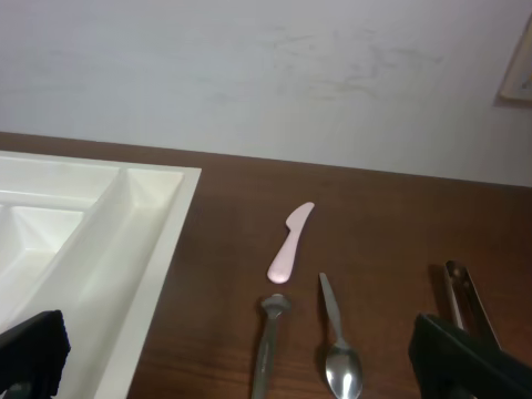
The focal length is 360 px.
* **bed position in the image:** not in view
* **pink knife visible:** yes
